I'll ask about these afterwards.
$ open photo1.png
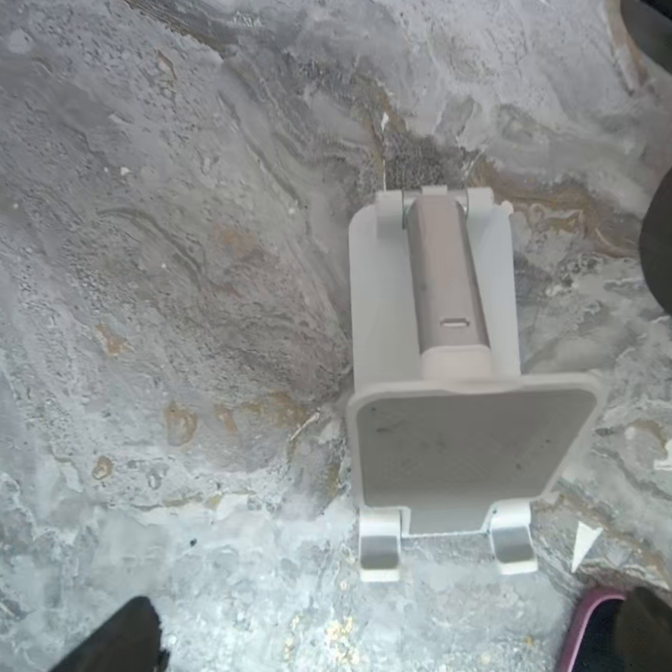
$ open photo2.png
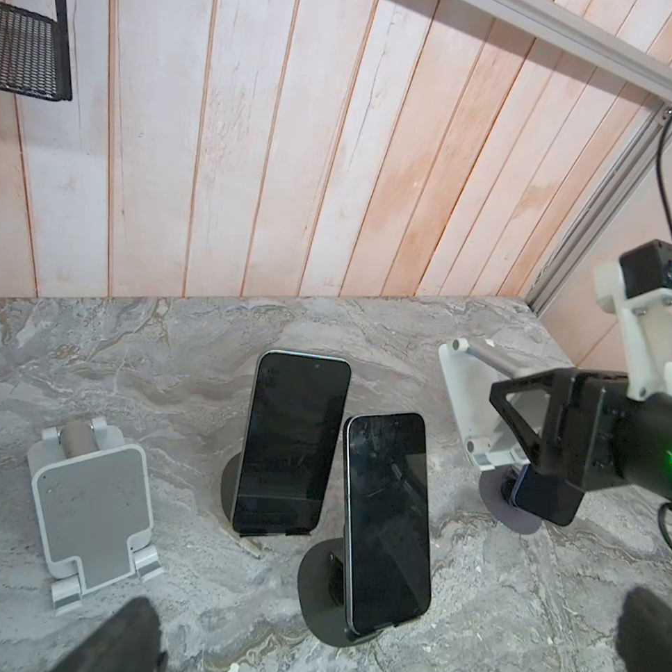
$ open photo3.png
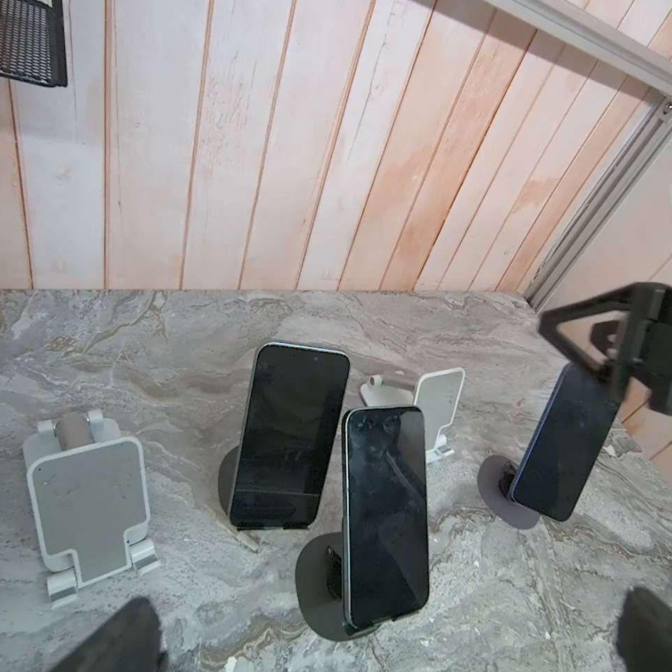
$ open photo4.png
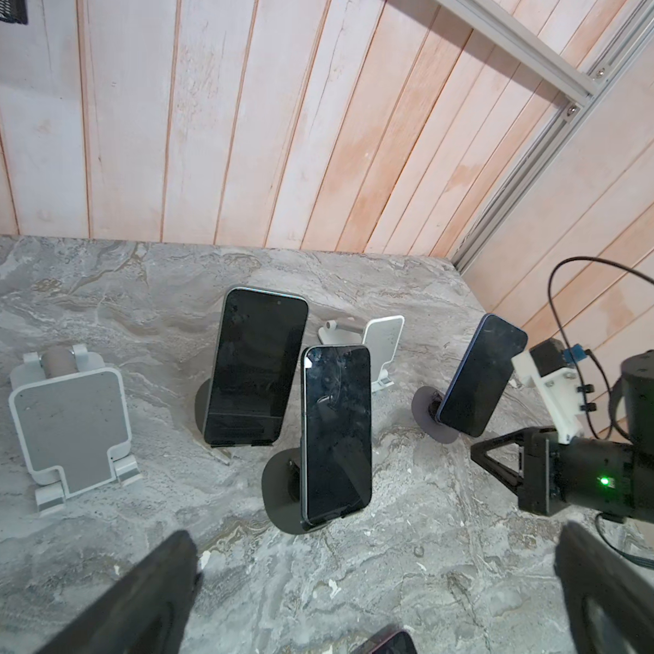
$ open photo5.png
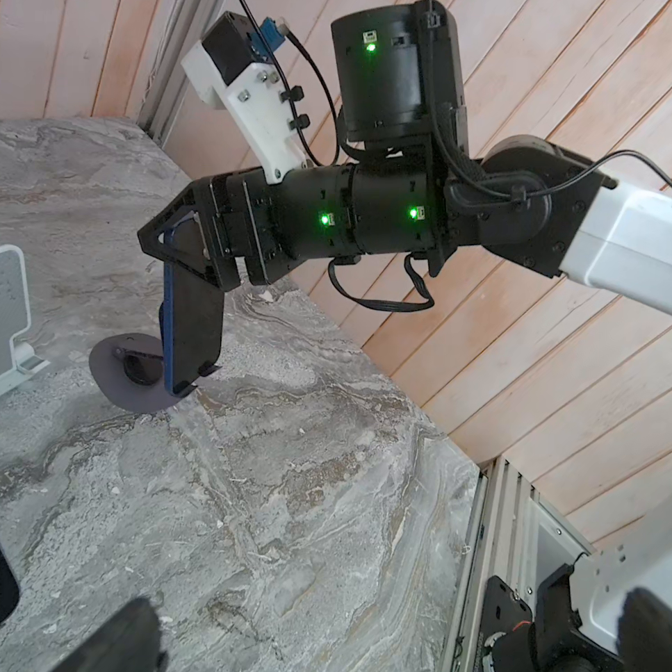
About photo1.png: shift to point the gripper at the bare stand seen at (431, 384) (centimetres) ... right by 1.1 and up by 3.2
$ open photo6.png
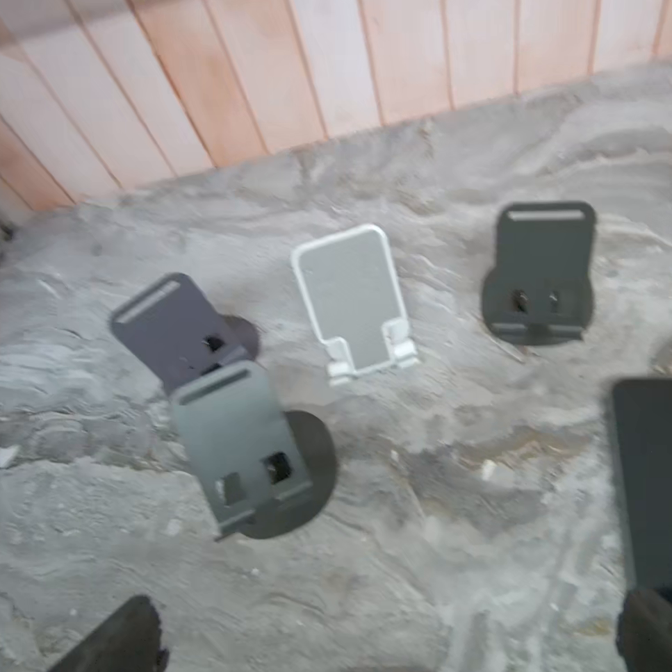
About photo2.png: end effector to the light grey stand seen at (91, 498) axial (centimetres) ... 18.3
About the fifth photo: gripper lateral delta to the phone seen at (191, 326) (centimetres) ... left by 15.0
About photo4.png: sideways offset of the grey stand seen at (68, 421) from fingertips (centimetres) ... left by 22.9
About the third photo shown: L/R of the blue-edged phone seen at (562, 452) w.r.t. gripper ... right
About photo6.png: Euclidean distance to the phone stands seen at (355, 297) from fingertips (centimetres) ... 25.2
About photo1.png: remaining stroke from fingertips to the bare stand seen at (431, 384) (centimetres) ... 3.4
